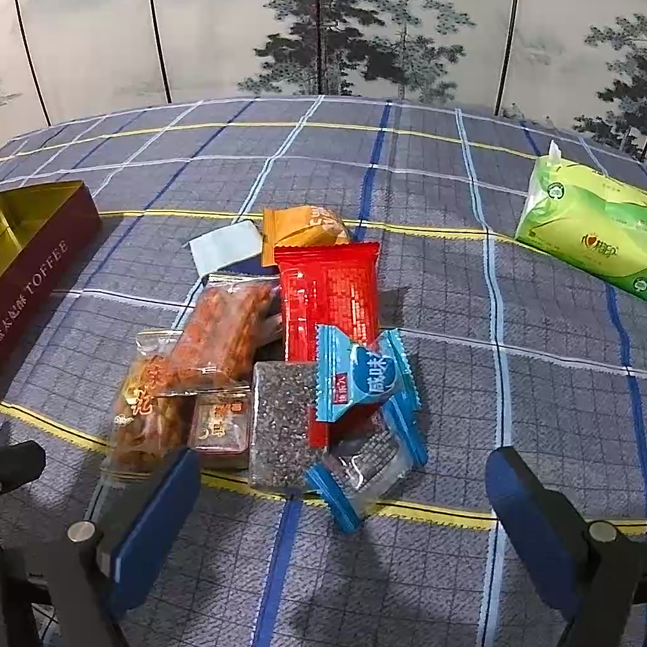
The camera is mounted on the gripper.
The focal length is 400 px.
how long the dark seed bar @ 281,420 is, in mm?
58 mm
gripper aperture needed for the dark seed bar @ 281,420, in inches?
1.0 in
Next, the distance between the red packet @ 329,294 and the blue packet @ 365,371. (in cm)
6.0 cm
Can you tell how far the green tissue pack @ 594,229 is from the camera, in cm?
25.5 cm
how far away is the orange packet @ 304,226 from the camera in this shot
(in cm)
26.1 cm
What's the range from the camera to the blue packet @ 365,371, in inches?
7.0 in
